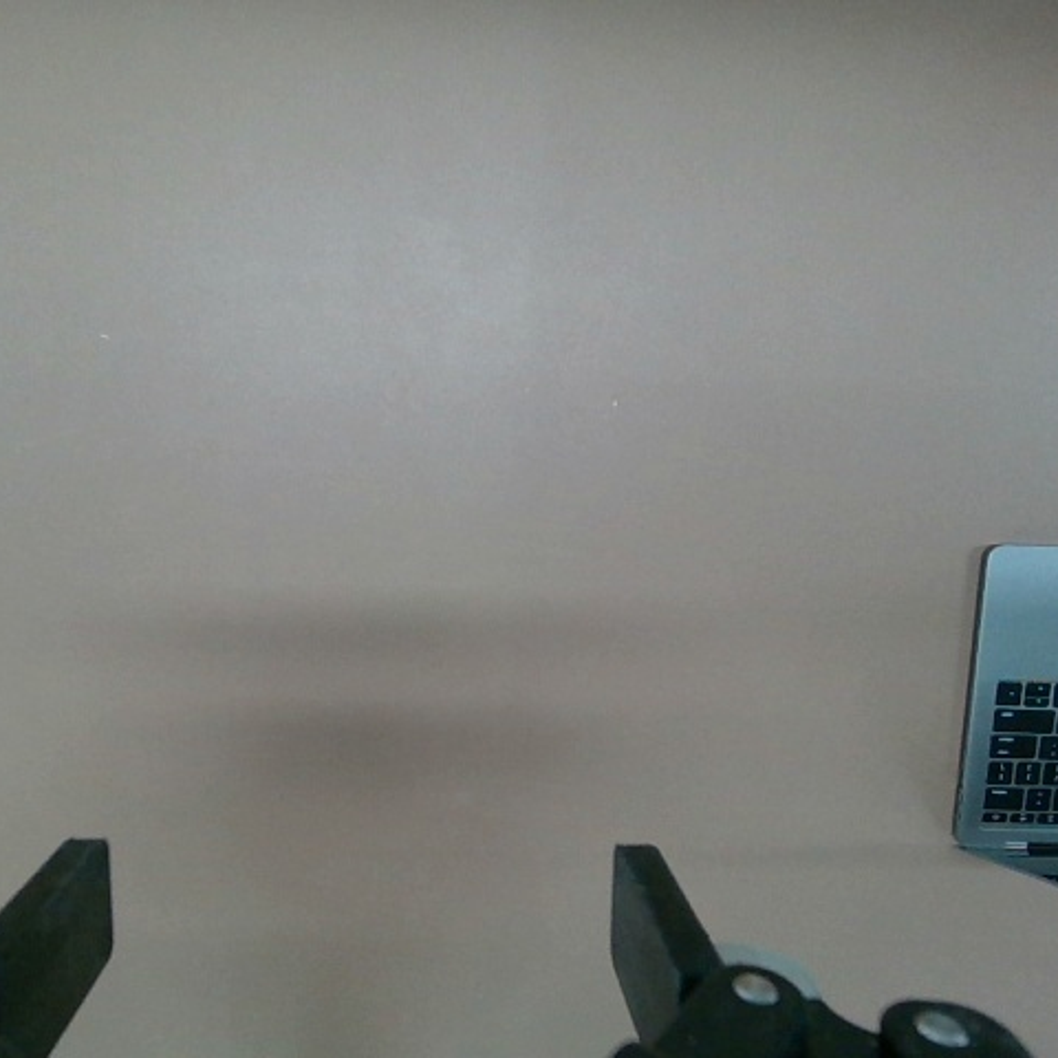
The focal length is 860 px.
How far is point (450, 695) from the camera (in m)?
0.569
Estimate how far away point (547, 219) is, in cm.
53.2
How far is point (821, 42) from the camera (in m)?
0.520
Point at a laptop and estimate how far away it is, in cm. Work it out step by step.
Location: (1037, 792)
Edge pixels: (1035, 545), (1035, 873)
Span in the image = 873 - 545 = 328 px
True span: about 22.8 cm
Distance from the camera = focal length * true span / span in the image = 860 * 22.8 / 328 = 59.8 cm
